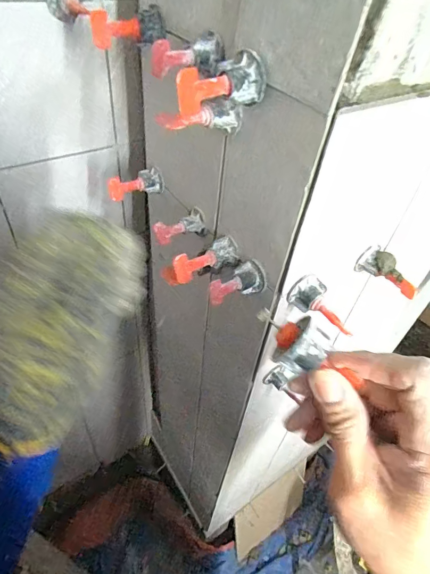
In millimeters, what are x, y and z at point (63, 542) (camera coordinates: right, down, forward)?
(-433, 730, 1052)

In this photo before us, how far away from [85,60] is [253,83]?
0.25m

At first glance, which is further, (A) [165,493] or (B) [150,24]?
(A) [165,493]

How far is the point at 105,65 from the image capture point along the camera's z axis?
1.328 ft

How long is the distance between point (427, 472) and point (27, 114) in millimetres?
459

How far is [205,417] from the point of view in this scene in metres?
1.15

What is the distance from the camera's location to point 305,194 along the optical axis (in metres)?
0.24

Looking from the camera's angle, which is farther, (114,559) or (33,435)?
(114,559)

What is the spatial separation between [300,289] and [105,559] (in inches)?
48.18

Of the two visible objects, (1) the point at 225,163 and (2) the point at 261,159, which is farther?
(1) the point at 225,163

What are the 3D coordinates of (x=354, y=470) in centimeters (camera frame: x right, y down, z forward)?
(7.1, 9.3, 18.6)

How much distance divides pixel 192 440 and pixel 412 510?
1029 mm

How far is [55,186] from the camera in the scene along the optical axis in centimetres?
45.6

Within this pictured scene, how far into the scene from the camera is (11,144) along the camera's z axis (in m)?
0.40

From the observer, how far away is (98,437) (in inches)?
37.96

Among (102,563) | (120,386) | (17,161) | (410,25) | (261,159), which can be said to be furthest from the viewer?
(102,563)

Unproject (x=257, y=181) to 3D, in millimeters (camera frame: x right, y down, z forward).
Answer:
(33, -81, 283)

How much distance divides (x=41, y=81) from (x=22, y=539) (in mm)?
422

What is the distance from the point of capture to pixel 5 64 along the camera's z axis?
0.35 metres

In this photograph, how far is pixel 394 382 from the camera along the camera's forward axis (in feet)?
0.59

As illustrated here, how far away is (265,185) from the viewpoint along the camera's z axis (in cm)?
27.7

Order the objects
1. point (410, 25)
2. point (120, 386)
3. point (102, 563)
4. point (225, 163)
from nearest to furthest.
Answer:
1. point (410, 25)
2. point (225, 163)
3. point (120, 386)
4. point (102, 563)

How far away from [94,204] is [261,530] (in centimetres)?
126.4
